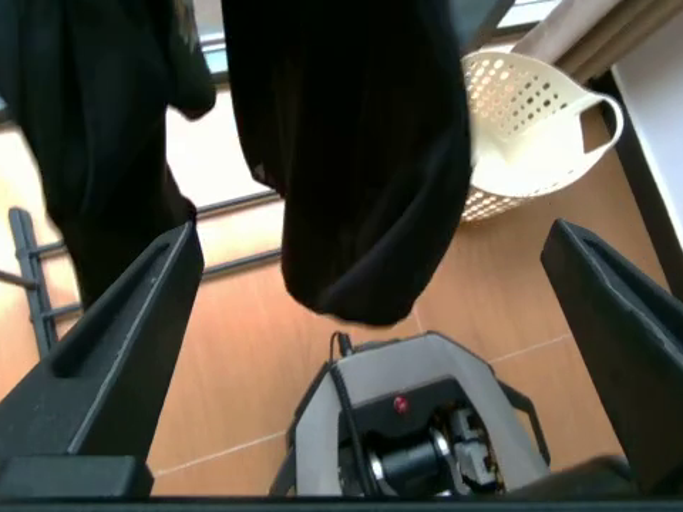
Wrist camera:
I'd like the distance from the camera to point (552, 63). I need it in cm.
Around 128.5 centimeters.
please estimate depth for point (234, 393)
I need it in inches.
Around 45.1 inches.
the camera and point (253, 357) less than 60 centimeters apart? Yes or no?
No.
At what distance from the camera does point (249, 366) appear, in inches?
Around 46.0 inches.
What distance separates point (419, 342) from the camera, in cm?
Around 102.6 centimeters.
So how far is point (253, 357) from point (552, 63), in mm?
Around 1148 millimeters.
